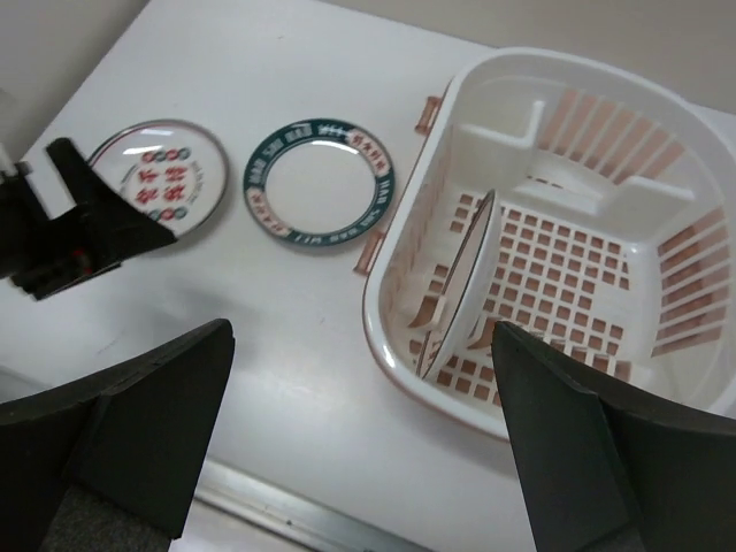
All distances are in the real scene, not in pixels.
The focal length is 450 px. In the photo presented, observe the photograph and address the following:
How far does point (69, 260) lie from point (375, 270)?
23.9 cm

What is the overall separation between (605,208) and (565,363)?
20.13 inches

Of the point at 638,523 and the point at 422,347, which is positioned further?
the point at 422,347

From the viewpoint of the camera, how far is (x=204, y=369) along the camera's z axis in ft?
0.412

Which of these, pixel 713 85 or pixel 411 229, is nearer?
pixel 411 229

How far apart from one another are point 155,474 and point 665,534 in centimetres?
9.7

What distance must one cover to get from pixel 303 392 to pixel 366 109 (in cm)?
41.1

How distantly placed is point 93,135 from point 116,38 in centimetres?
19.5

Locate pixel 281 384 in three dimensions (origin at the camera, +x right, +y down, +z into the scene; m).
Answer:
(-0.110, 0.127, 0.514)

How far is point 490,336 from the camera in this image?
1.717ft

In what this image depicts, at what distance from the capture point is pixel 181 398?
111mm

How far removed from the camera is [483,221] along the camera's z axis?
45.4 cm

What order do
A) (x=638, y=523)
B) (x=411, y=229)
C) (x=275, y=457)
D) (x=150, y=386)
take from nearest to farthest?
1. (x=638, y=523)
2. (x=150, y=386)
3. (x=411, y=229)
4. (x=275, y=457)

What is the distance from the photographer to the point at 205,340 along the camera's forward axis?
126mm

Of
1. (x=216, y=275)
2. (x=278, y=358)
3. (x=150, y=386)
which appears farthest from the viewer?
(x=216, y=275)

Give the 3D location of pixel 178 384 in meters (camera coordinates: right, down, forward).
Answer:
(-0.049, 0.027, 0.110)

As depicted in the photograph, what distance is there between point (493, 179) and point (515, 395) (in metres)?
0.486

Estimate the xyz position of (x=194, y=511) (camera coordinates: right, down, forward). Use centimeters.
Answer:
(-18.9, 24.6, 46.1)

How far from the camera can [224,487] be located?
474 millimetres

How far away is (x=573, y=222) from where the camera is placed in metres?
0.580

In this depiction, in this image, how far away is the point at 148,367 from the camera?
3.90 inches

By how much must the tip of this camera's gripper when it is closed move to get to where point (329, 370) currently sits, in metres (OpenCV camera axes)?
(-0.050, 0.094, 0.371)

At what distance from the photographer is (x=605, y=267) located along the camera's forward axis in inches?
22.06

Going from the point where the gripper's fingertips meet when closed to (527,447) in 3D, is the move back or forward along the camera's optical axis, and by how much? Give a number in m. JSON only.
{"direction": "back", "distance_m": 0.035}

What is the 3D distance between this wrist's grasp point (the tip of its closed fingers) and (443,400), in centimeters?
22.3

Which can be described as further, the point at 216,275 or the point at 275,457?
the point at 216,275

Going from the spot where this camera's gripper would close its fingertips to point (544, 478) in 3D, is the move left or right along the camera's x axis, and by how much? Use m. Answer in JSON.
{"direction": "right", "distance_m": 0.044}
